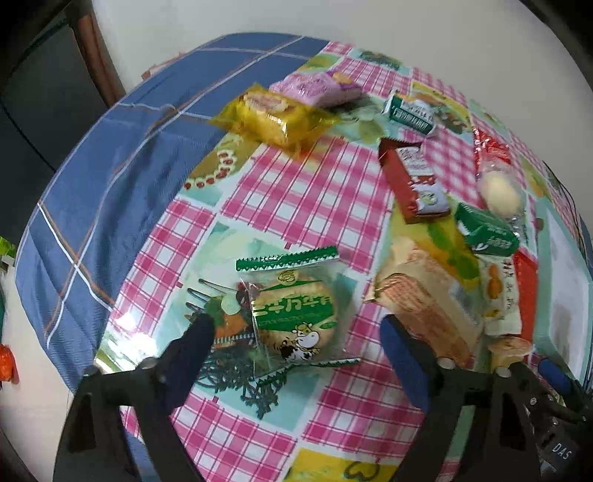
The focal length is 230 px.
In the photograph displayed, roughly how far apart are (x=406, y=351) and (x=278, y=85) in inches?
10.33

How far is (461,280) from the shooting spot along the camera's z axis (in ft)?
0.53

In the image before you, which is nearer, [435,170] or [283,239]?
[283,239]

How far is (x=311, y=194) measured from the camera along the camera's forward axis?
0.18 metres

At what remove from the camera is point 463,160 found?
213 mm

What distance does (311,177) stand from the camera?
0.611ft

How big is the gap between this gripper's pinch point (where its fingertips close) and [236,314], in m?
0.04

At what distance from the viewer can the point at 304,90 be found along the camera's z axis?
7.49 inches

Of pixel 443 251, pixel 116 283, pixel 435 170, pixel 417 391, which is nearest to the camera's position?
pixel 417 391

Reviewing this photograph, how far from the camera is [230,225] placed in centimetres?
16.7

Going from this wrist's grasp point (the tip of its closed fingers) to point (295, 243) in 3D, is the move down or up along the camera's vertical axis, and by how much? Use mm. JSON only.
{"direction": "up", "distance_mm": 43}

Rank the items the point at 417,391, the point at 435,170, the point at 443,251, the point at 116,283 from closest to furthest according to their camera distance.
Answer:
the point at 417,391 < the point at 116,283 < the point at 443,251 < the point at 435,170

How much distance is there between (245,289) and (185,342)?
74mm

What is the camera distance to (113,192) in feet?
0.56

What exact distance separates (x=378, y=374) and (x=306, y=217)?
0.413 feet

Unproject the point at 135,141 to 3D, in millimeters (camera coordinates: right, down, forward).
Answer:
(-191, -135, 197)

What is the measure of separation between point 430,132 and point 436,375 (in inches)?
10.18

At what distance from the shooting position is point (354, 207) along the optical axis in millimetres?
178

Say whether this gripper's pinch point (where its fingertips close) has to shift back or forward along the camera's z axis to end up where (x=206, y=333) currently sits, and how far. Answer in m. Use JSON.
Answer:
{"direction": "back", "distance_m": 0.037}

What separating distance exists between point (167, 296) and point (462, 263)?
0.804 feet

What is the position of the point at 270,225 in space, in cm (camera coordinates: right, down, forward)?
(-1.8, -2.2, 16.8)

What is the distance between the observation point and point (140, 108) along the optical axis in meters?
0.23

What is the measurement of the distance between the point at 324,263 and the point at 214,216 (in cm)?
9.2

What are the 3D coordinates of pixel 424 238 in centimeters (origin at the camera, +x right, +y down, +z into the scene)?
(11.0, -1.4, 17.2)

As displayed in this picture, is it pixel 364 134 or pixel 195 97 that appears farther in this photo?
pixel 195 97

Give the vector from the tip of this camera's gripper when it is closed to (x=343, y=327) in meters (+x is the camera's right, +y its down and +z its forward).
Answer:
(0.032, 0.014, 0.015)

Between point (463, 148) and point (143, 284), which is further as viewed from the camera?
point (463, 148)
